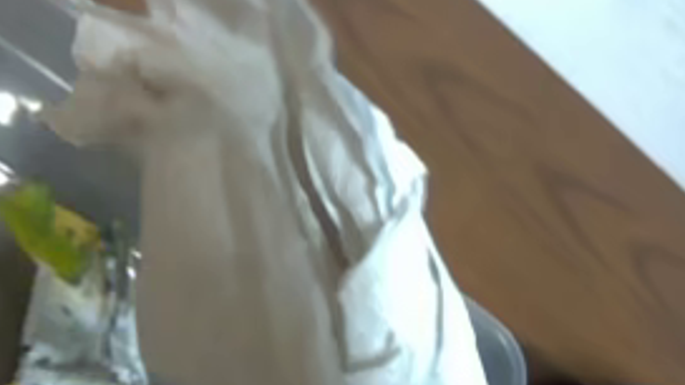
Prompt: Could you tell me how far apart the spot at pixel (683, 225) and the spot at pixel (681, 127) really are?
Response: Around 78 millimeters.

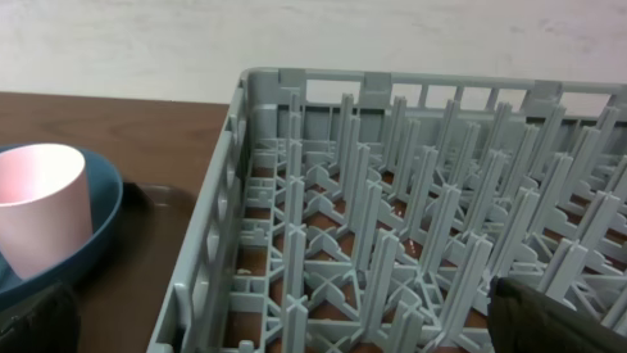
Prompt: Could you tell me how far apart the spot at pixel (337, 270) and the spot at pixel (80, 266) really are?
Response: Around 189 millimeters.

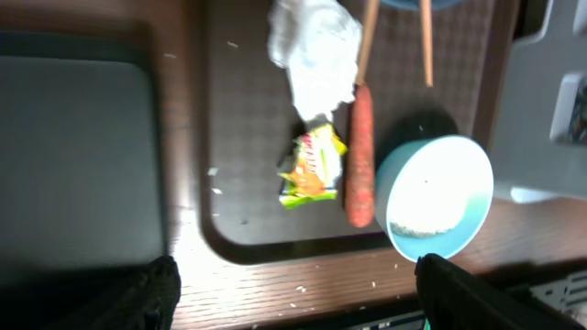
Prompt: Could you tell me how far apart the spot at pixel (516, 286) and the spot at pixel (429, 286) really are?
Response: Around 399 millimeters.

